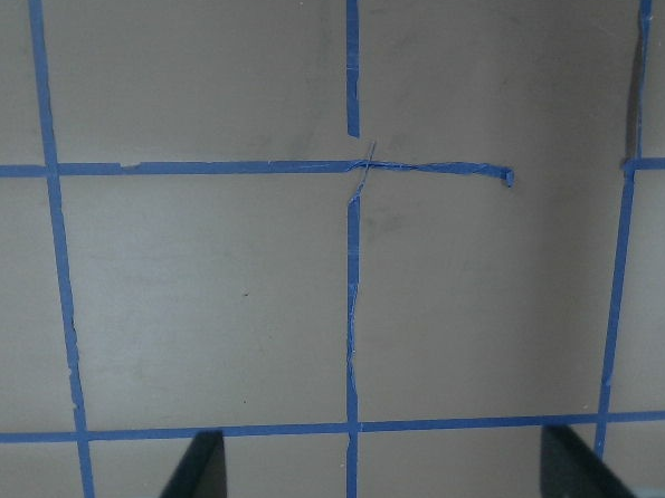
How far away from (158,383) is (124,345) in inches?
1.77

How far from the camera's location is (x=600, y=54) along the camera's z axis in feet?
1.375

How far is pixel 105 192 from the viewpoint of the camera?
426 mm

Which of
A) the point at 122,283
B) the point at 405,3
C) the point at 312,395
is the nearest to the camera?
the point at 405,3

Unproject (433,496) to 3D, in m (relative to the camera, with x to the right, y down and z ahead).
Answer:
(0.098, 0.240, 0.500)

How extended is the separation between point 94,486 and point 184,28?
1.358 feet

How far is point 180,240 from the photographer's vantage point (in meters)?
0.438

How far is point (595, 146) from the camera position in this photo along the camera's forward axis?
0.435m

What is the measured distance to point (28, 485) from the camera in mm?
479

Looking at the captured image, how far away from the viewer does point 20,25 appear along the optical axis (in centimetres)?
39.8

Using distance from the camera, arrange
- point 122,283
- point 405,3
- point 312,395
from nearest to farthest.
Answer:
1. point 405,3
2. point 122,283
3. point 312,395

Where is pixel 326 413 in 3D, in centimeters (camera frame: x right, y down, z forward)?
(-0.5, 15.2, 47.7)

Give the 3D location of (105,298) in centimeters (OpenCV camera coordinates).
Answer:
(-19.4, 4.2, 44.5)

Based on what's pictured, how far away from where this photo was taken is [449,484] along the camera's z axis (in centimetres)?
49.8

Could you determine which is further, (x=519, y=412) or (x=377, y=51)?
(x=519, y=412)

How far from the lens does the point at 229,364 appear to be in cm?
46.3

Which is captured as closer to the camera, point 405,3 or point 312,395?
point 405,3

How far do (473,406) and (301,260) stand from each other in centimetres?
21.3

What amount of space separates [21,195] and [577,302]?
48.3cm

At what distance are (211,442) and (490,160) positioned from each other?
0.362 metres

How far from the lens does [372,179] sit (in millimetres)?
433

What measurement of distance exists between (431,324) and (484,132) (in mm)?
172

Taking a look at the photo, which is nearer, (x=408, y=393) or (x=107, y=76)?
(x=107, y=76)
